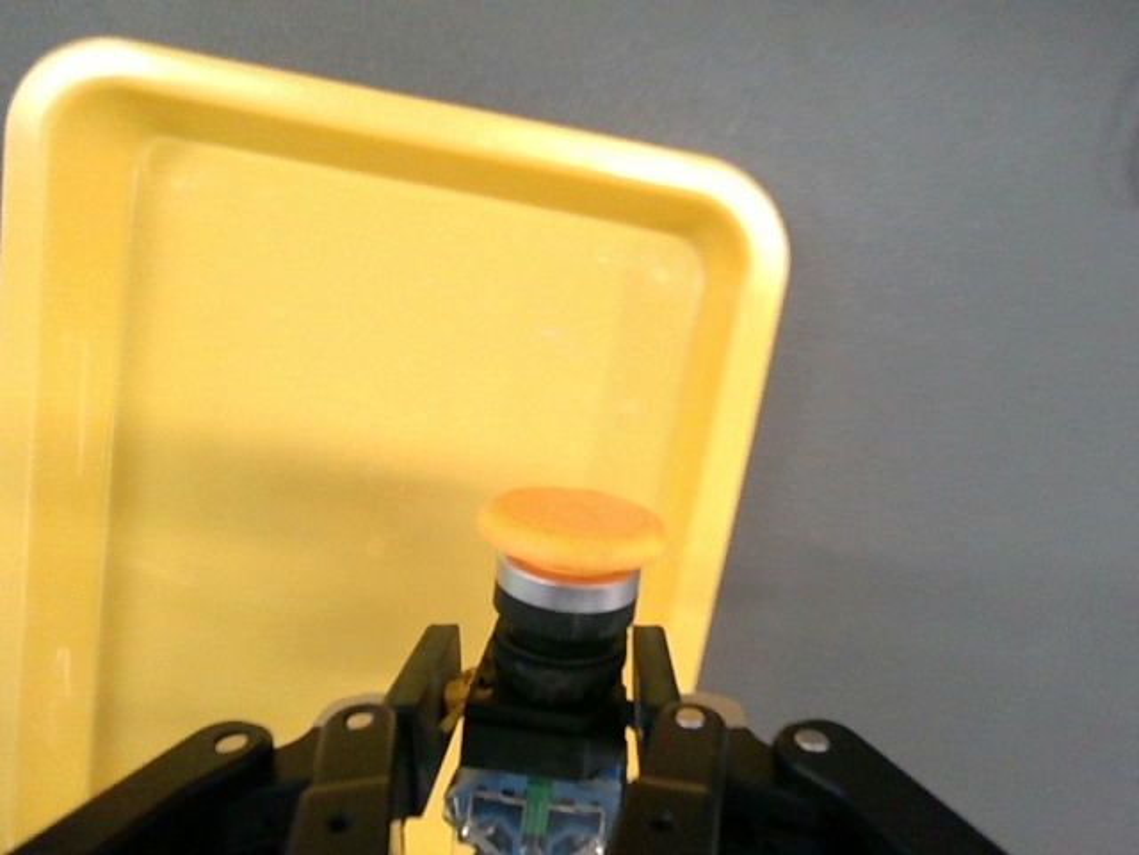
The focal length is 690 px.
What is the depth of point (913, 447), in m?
0.279
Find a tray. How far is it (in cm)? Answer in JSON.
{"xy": [321, 394], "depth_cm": 26.8}
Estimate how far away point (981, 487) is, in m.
0.282
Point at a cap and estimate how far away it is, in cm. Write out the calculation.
Position in the image: (570, 529)
Edges: (480, 519), (666, 550)
Size in pixels = √((666 - 480)² + (550 - 519)²) = 189 px
Physical size ≈ 3.6 cm
Depth = focal length × physical size / size in pixels = 690 × 3.6 / 189 = 13.1 cm
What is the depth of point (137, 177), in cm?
25.3
